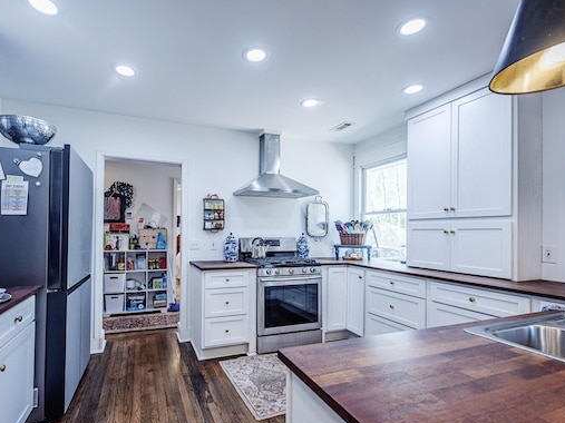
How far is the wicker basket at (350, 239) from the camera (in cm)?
360.2
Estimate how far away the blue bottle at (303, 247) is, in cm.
366.2
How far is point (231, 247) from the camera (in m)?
3.357
